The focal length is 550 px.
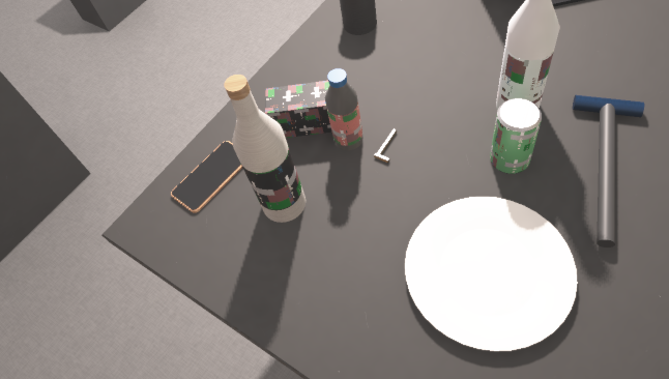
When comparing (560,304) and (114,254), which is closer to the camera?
(560,304)

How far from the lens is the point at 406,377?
767 mm

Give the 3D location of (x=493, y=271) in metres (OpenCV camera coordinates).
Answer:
(0.239, 0.124, 0.828)

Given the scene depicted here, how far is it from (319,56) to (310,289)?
51.7cm

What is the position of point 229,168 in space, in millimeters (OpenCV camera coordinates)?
(-193, -39, 997)

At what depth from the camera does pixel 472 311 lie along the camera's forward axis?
80.0cm

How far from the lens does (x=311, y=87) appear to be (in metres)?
0.986

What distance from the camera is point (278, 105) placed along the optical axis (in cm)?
97.4

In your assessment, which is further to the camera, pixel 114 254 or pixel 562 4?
pixel 114 254

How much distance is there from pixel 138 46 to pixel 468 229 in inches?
75.58

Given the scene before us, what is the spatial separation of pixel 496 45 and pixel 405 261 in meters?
0.515

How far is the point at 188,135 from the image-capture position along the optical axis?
2004 millimetres

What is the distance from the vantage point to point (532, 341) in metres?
0.755

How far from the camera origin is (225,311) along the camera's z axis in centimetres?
85.7

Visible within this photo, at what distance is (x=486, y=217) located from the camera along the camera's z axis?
87.2cm

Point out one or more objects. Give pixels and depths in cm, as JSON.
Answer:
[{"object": "bottle", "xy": [530, 39], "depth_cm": 82.1}, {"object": "box", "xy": [299, 108], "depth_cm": 96.3}, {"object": "plate", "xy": [491, 273], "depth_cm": 82.6}]

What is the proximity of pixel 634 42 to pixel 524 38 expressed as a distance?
36.2cm
